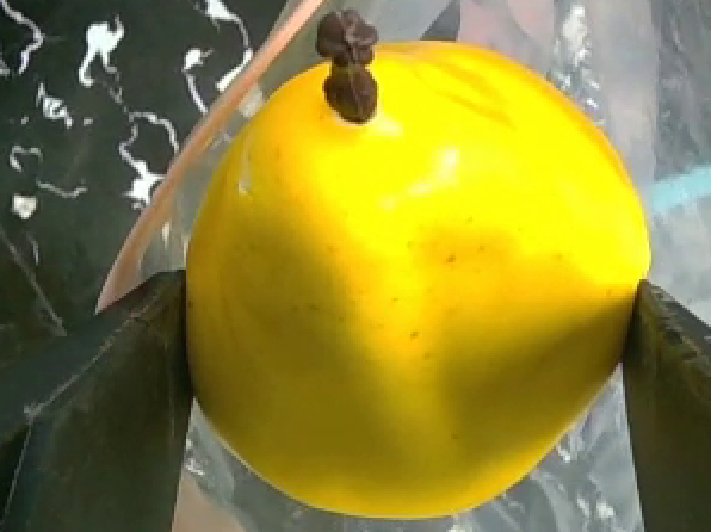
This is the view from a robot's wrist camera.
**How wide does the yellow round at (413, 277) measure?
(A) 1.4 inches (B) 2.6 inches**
(B) 2.6 inches

